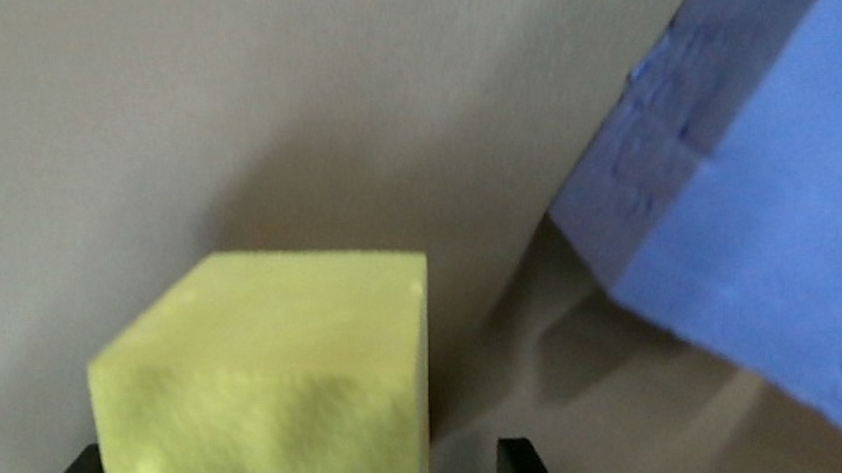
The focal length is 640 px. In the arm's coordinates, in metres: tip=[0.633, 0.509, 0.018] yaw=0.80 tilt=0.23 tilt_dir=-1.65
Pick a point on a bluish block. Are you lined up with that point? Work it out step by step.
Bluish block: pixel (745, 266)
Going straight down, the gripper lands at: (311, 448)
Gap right in the image ~ 0.079 m
Gap up in the image ~ 0.068 m
Image right, in the arm's axes = (cos(yaw), sin(yaw)) = (cos(0.80), sin(0.80)) = (0.697, 0.717)
Image up, in the arm's axes = (-sin(yaw), cos(yaw)) = (-0.717, 0.697)
Move = gap right * image right + gap up * image up = 0.079 * (0.697, 0.717) + 0.068 * (-0.717, 0.697) = (0.006, 0.104) m
Target = tip + move = (0.633, 0.509) + (0.006, 0.104) = (0.639, 0.613) m
Length of the move = sqrt(0.006**2 + 0.104**2) = 0.104 m
Lined up (within 0.02 m)? 0.104 >= 0.02, so no
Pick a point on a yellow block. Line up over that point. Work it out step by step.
Yellow block: pixel (264, 430)
Going straight down, the gripper lands at: (311, 448)
Gap right in the image ~ 0.003 m
Gap up in the image ~ 0.035 m
Image right, in the arm's axes = (cos(yaw), sin(yaw)) = (cos(0.80), sin(0.80)) = (0.697, 0.717)
Image up, in the arm's axes = (-sin(yaw), cos(yaw)) = (-0.717, 0.697)
Move = gap right * image right + gap up * image up = 0.003 * (0.697, 0.717) + 0.035 * (-0.717, 0.697) = (-0.023, 0.027) m
Target = tip + move = (0.633, 0.509) + (-0.023, 0.027) = (0.610, 0.536) m
Length of the move = sqrt((-0.023)**2 + 0.027**2) = 0.035 m
Lined up to begin with (within 0.02 m)? 0.035 >= 0.02, so no
